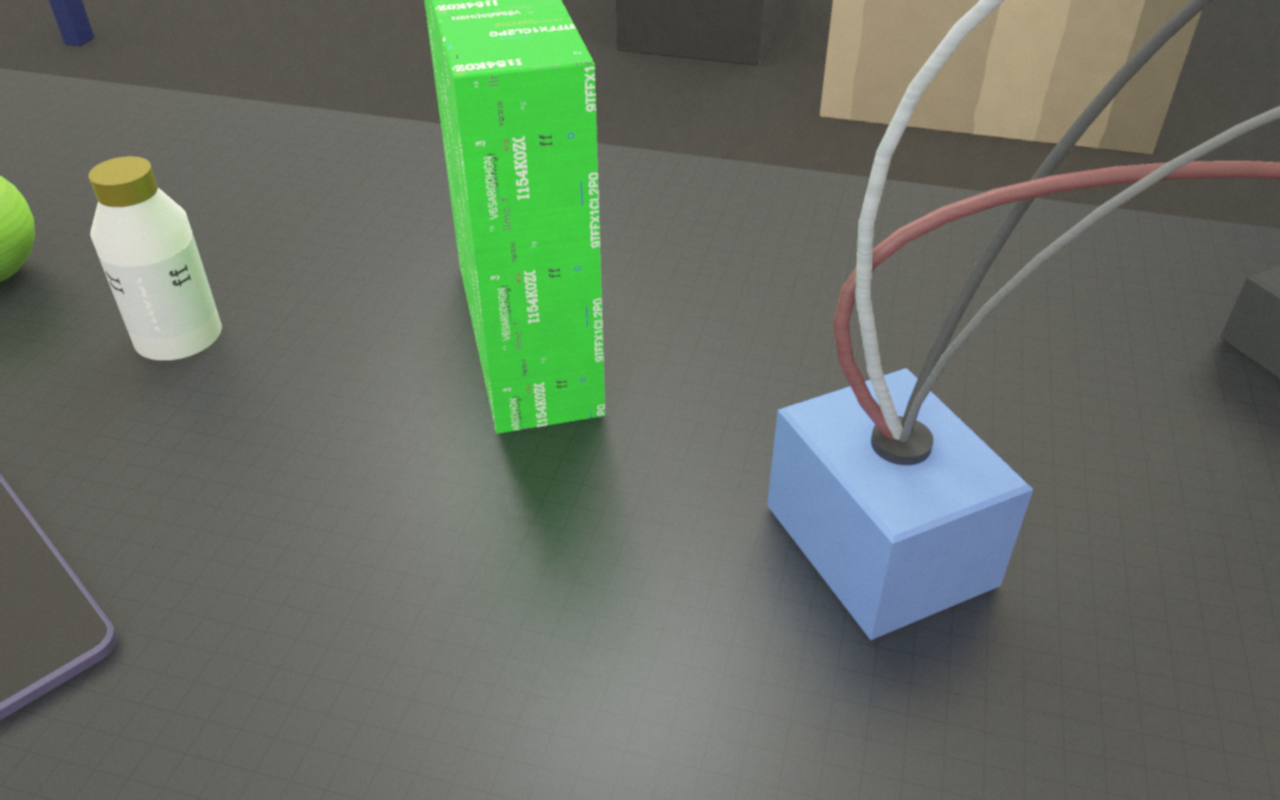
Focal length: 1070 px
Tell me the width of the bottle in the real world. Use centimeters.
4.7
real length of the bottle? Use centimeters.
11.2
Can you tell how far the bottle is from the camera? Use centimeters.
56.1
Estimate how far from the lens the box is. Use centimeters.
47.0
